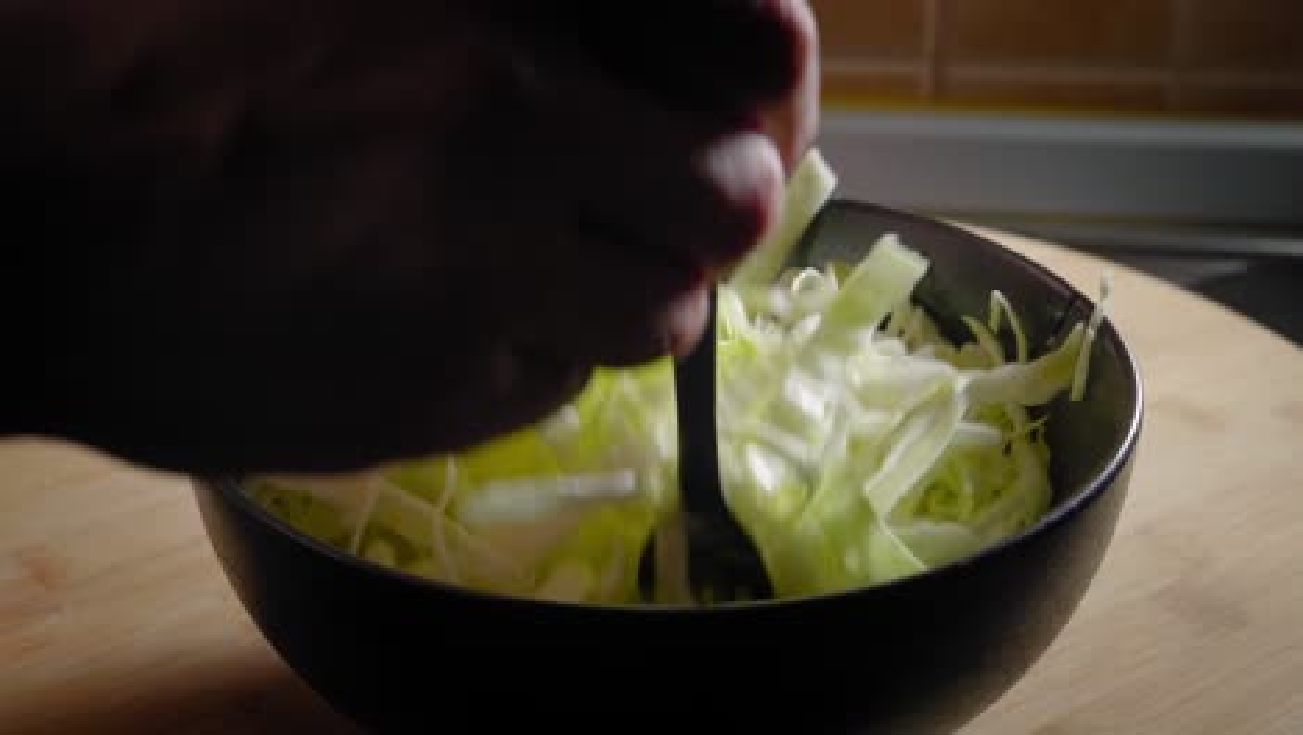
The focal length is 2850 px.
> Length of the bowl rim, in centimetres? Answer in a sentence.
It's about 16.5 cm long.
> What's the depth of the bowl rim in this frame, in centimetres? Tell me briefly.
Roughly 46.6 cm from the viewpoint.
